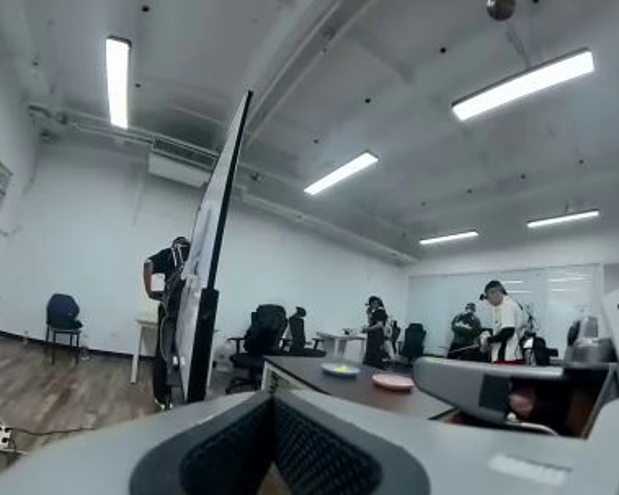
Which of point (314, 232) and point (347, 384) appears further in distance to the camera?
point (314, 232)

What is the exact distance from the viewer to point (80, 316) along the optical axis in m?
2.385

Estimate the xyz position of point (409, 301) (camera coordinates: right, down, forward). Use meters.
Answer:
(2.469, 1.285, 5.860)

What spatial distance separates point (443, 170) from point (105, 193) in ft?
17.132

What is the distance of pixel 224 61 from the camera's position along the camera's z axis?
84.12 inches

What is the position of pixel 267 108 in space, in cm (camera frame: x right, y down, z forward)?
(-47.9, -171.3, 281.5)

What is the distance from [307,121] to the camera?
313.1 cm

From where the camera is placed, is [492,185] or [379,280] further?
[379,280]

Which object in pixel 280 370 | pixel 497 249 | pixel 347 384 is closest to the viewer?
pixel 347 384

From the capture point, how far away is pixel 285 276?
4.272 metres

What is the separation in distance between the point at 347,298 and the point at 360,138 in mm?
3041

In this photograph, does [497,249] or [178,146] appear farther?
[497,249]

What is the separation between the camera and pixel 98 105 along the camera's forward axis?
7.567ft

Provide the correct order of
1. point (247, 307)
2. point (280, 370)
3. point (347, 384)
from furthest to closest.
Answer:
1. point (247, 307)
2. point (280, 370)
3. point (347, 384)

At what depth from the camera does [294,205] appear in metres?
4.410

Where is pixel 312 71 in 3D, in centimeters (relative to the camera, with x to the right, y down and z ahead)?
(8.0, -187.0, 236.2)

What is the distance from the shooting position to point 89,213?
267.2 cm

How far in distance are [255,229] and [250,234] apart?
0.428ft

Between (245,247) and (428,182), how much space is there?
11.034ft

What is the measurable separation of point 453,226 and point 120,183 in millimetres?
6755

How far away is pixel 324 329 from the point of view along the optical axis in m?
4.547

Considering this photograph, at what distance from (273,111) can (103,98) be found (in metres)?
2.177

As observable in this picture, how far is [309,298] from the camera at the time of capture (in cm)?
448.5
